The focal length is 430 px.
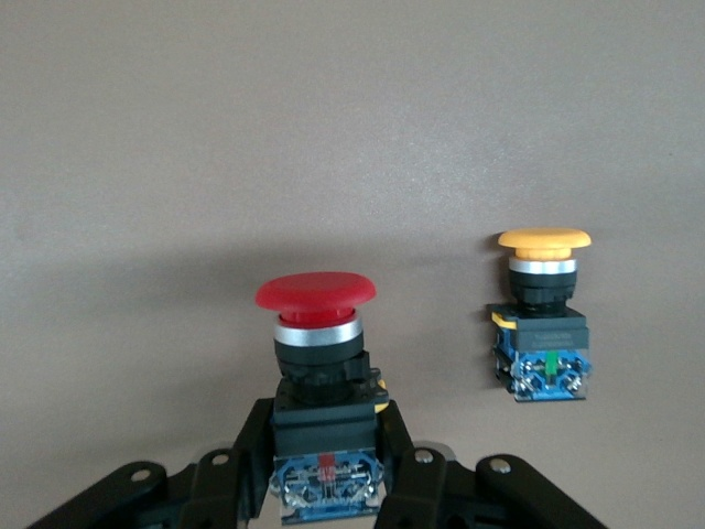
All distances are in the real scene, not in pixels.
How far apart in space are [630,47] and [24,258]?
313 millimetres

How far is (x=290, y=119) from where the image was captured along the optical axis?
205 mm

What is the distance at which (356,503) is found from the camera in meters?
0.137

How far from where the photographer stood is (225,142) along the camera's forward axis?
20.6cm

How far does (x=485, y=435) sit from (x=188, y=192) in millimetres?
195

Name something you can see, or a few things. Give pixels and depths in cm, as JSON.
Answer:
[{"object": "button", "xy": [315, 332], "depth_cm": 13.0}]

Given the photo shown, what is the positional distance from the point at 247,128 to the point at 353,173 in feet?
0.182

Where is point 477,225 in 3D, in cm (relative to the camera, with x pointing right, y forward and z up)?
(6.1, 21.1, 2.0)

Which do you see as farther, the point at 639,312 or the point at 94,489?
the point at 639,312

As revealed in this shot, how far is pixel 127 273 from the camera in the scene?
0.212 meters

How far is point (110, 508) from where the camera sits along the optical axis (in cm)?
9.5

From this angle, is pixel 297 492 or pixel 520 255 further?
pixel 520 255

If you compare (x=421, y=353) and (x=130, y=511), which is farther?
(x=421, y=353)

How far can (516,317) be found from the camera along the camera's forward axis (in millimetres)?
191

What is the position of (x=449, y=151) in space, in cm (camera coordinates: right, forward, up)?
(4.6, 20.7, 5.6)

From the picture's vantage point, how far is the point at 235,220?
210 mm

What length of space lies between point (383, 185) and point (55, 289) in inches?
6.77

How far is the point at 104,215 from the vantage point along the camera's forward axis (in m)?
0.209
